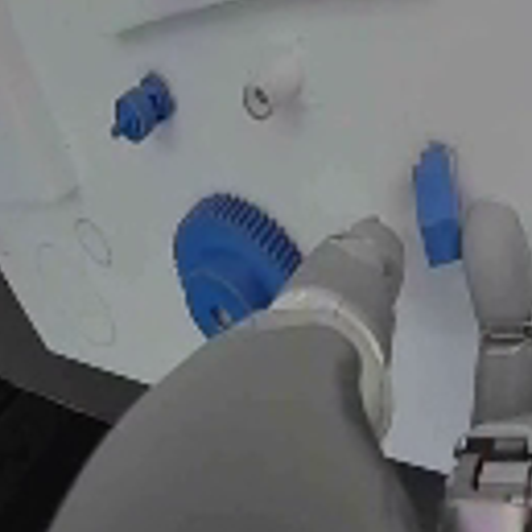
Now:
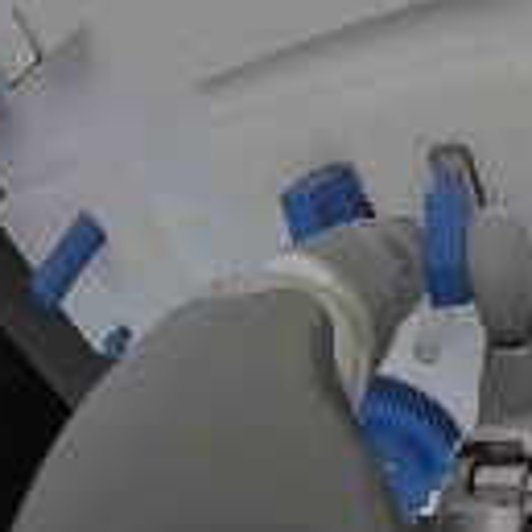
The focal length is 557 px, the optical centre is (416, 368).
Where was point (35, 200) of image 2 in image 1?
out of view
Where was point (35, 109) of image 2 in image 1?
out of view
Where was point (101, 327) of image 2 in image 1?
out of view
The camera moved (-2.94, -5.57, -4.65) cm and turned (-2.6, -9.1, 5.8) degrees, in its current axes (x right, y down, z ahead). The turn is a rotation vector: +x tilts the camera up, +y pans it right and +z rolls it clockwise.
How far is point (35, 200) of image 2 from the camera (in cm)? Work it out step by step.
In image 1: out of view, so can't triangulate
Depth ≈ 24.3 cm
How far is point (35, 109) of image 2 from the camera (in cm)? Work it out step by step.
In image 1: out of view, so can't triangulate
Depth ≈ 21.0 cm
